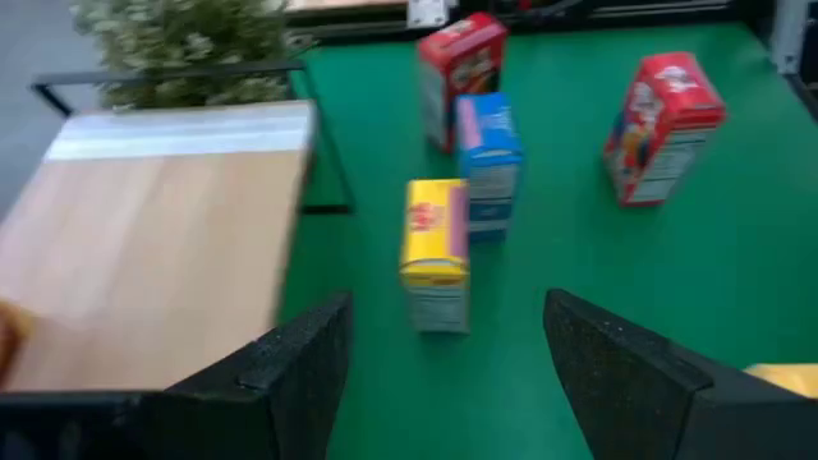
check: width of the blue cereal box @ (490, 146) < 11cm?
yes
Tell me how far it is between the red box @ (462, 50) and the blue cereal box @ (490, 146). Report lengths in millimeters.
~120mm
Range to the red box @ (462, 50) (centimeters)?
I'd estimate 36.7cm.
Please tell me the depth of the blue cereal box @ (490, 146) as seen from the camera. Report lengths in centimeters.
The blue cereal box @ (490, 146) sits about 30.1cm away.
